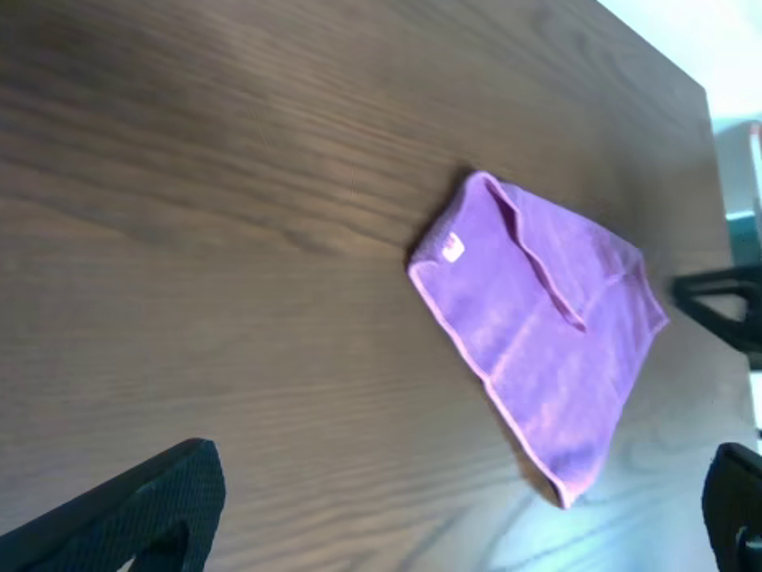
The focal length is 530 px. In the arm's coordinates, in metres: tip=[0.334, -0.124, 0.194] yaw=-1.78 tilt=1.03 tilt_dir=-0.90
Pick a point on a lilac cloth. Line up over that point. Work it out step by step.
Lilac cloth: at (527, 277)
Spot straight below the gripper: (115, 435)
Offset right in the picture: about 0.297 m
Offset up in the picture: about 0.133 m
Picture right, in the arm's axes = (cos(yaw), sin(yaw)) = (cos(-1.78), sin(-1.78)) = (-0.208, -0.978)
Picture up, in the arm's axes = (-sin(yaw), cos(yaw)) = (0.978, -0.208)
Move = offset right * picture right + offset up * picture up = 0.297 * (-0.208, -0.978) + 0.133 * (0.978, -0.208) = (0.068, -0.318) m
New position = tip + move = (0.334, -0.124) + (0.068, -0.318) = (0.402, -0.442) m
Length of the move = sqrt(0.068^2 + (-0.318)^2) = 0.325 m
Already lined up (within 0.02 m)? 0.325 >= 0.02, so no
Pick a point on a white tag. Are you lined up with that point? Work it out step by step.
White tag: at (451, 245)
Spot straight below the gripper: (115, 435)
Offset right in the picture: about 0.198 m
Offset up in the picture: about 0.136 m
Picture right, in the arm's axes = (cos(yaw), sin(yaw)) = (cos(-1.78), sin(-1.78)) = (-0.208, -0.978)
Picture up, in the arm's axes = (-sin(yaw), cos(yaw)) = (0.978, -0.208)
Move = offset right * picture right + offset up * picture up = 0.198 * (-0.208, -0.978) + 0.136 * (0.978, -0.208) = (0.092, -0.222) m
New position = tip + move = (0.334, -0.124) + (0.092, -0.222) = (0.426, -0.346) m
Length of the move = sqrt(0.092^2 + (-0.222)^2) = 0.240 m
Lined up (within 0.02 m)? 0.240 >= 0.02, so no
